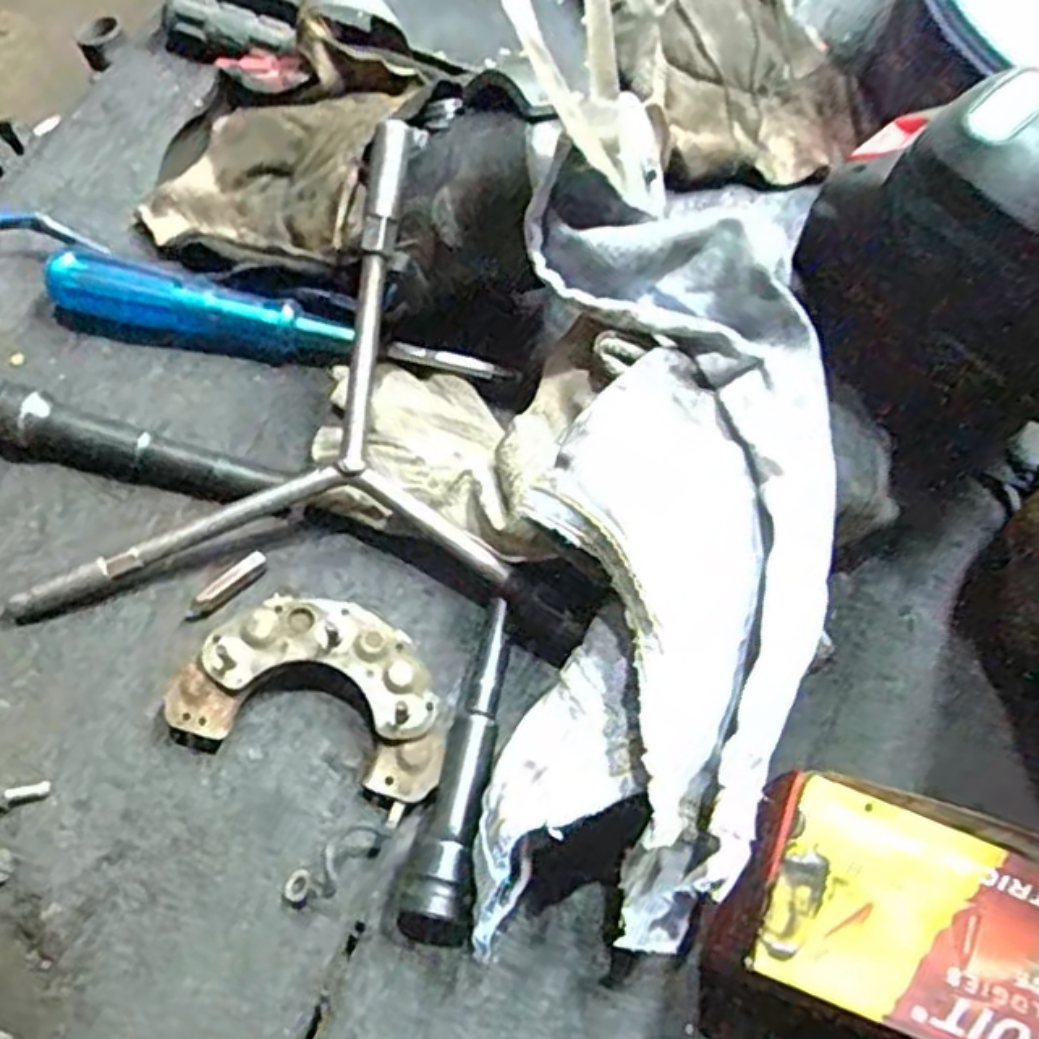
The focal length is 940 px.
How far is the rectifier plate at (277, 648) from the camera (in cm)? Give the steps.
Edge pixels: (178, 672), (439, 778)
Real size across the line of sight: about 9.9 cm
Size in the image = sqrt((439 - 178)^2 + (778 - 672)^2) = 282 px
Distance = focal length * real size / size in the image = 940 * 9.9 / 282 = 33.0 cm
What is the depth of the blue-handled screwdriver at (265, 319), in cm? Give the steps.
Edge pixels: (47, 259), (497, 376)
Real size across the line of sight: about 19.1 cm
Size in the image = sqrt((497 - 47)^2 + (376 - 259)^2) = 465 px
Distance = focal length * real size / size in the image = 940 * 19.1 / 465 = 38.6 cm
